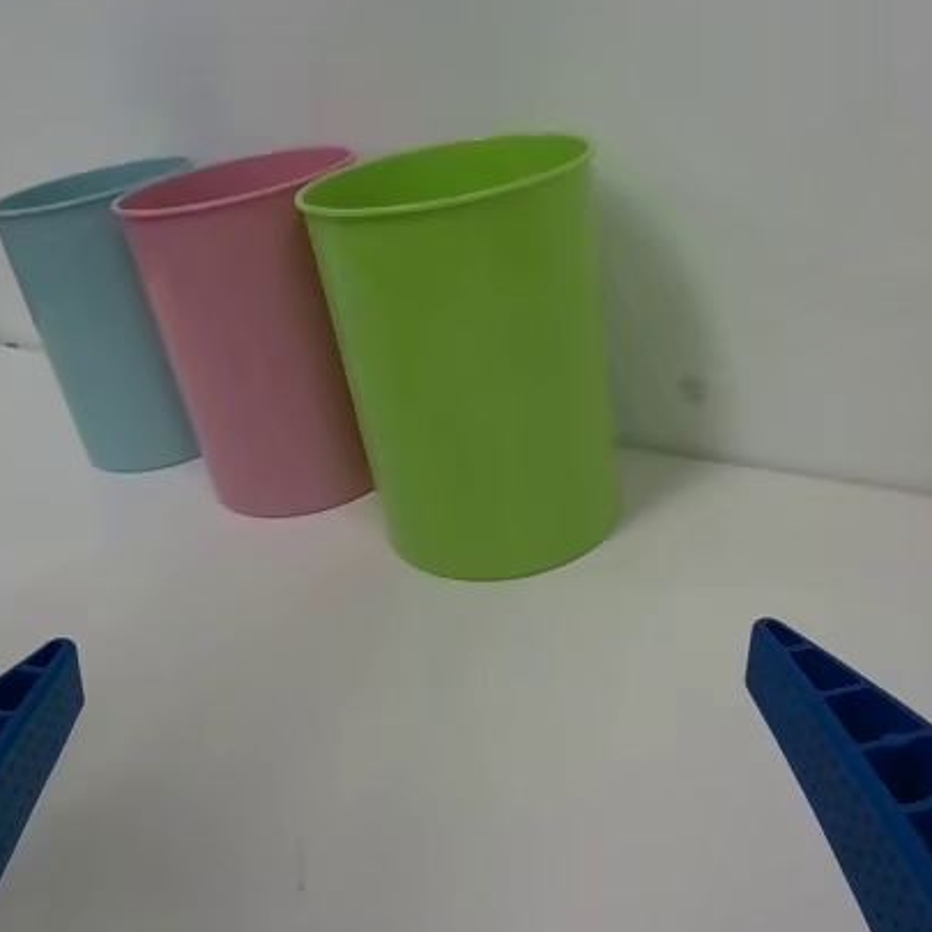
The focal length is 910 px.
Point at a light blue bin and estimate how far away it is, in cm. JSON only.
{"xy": [72, 263], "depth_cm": 65.3}
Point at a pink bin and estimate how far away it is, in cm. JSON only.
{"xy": [233, 284], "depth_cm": 54.8}
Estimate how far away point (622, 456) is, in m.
0.61
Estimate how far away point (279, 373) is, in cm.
57.6
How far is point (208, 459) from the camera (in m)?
0.64
